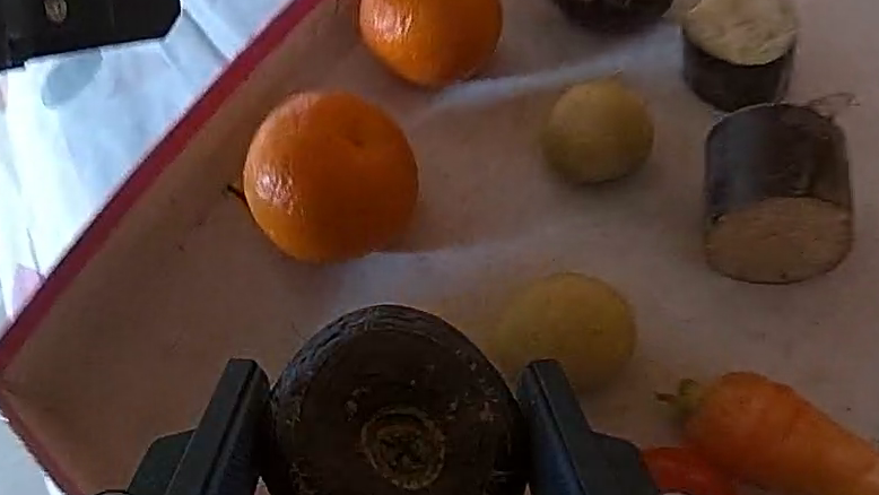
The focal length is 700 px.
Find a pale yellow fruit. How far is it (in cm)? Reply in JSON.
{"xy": [566, 329], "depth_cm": 13.1}
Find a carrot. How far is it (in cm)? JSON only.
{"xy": [800, 446], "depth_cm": 10.3}
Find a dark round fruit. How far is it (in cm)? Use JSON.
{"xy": [398, 440], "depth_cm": 10.0}
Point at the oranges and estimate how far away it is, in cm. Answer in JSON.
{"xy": [329, 173], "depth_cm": 14.9}
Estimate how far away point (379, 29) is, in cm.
18.5
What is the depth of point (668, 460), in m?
0.114
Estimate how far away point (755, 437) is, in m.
0.109
